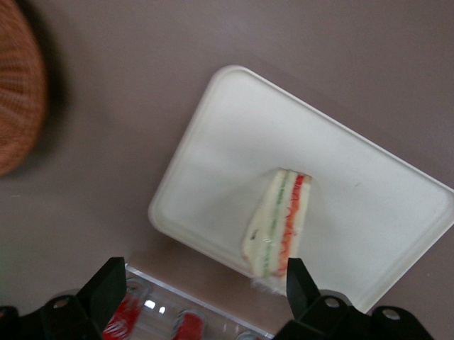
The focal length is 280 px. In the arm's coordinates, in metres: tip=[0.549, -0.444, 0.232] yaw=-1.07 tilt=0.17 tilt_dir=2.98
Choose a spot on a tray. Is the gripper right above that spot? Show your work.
Tray: pixel (227, 142)
Spot straight below the gripper: (236, 163)
Error right in the image: about -0.011 m
Error up in the image: about 0.030 m
Image right, in the arm's axes = (cos(yaw), sin(yaw)) = (cos(-1.07), sin(-1.07)) = (0.480, -0.877)
Image up, in the arm's axes = (-sin(yaw), cos(yaw)) = (0.877, 0.480)
Move = error right * image right + error up * image up = -0.011 * (0.480, -0.877) + 0.030 * (0.877, 0.480) = (0.021, 0.024) m
Target = tip + move = (0.549, -0.444) + (0.021, 0.024) = (0.570, -0.420) m
Length of the move = sqrt(0.021^2 + 0.024^2) = 0.032 m
Lined up (within 0.02 m)? 0.032 >= 0.02, so no
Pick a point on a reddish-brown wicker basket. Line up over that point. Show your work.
Reddish-brown wicker basket: pixel (16, 99)
Spot straight below the gripper: (236, 163)
Error right in the image: about -0.294 m
Error up in the image: about 0.089 m
Image right, in the arm's axes = (cos(yaw), sin(yaw)) = (cos(-1.07), sin(-1.07)) = (0.480, -0.877)
Image up, in the arm's axes = (-sin(yaw), cos(yaw)) = (0.877, 0.480)
Move = error right * image right + error up * image up = -0.294 * (0.480, -0.877) + 0.089 * (0.877, 0.480) = (-0.063, 0.301) m
Target = tip + move = (0.549, -0.444) + (-0.063, 0.301) = (0.486, -0.143) m
Length of the move = sqrt((-0.063)^2 + 0.301^2) = 0.308 m
Lined up to begin with (within 0.02 m)? 0.308 >= 0.02, so no
